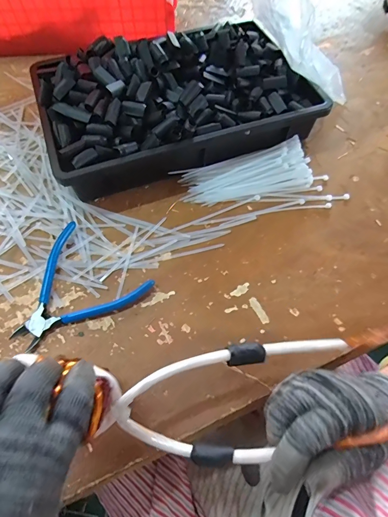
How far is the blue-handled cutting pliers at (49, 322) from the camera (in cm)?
37.0
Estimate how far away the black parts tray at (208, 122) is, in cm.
45.8
